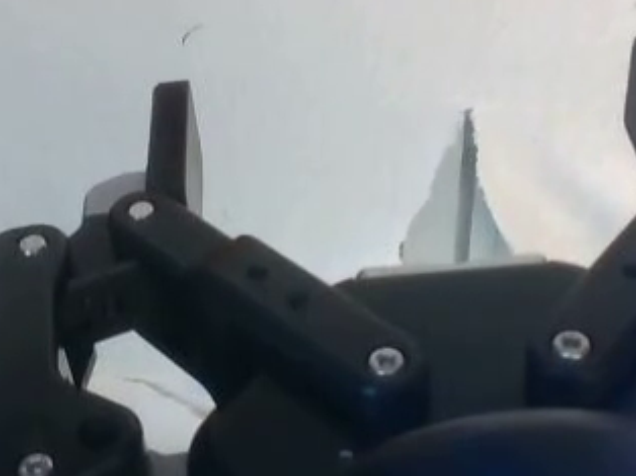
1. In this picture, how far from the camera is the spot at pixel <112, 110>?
67.3 centimeters
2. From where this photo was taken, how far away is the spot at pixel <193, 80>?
65.8 centimeters
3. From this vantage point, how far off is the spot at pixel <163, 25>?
63.4 centimeters
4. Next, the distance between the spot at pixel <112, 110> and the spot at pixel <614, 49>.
26.7 centimeters
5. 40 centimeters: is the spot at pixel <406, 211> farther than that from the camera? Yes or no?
yes
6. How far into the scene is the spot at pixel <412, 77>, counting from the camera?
65.5 centimeters
